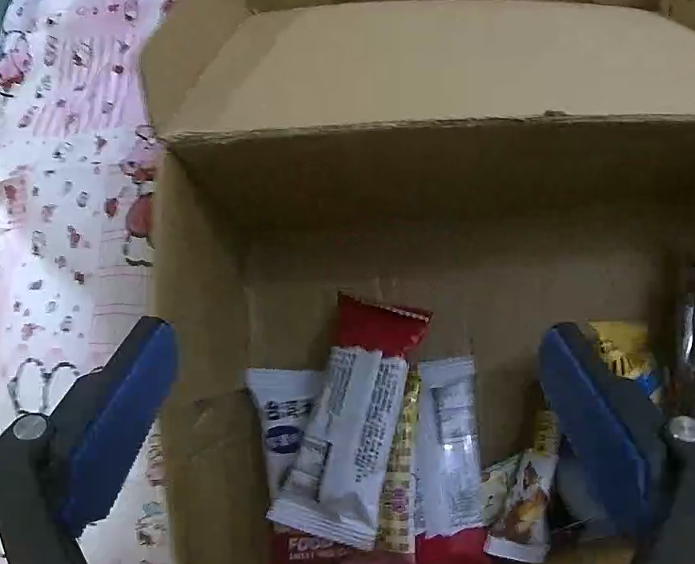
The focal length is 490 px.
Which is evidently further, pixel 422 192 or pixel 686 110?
pixel 422 192

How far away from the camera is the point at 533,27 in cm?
20.1

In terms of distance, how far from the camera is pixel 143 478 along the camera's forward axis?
231mm

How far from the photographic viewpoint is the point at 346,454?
194 mm

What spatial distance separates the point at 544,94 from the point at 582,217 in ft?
0.36

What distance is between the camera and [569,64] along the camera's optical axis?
16.6 centimetres

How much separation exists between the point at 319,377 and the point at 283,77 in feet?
0.43

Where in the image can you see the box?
[482,191]

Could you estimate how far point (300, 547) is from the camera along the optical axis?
20.4 cm

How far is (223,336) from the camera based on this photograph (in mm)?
195

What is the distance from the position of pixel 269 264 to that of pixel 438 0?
0.17 meters

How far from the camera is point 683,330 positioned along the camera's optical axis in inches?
8.01

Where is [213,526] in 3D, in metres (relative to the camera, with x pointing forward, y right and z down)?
(0.157, -0.047, 0.089)

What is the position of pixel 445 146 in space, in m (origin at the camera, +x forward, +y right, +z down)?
(0.152, 0.032, -0.043)

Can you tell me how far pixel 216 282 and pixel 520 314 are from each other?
14.1 centimetres

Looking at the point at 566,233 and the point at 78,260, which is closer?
the point at 566,233

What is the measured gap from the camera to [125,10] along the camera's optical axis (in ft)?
1.13

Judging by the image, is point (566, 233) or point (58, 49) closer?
point (566, 233)
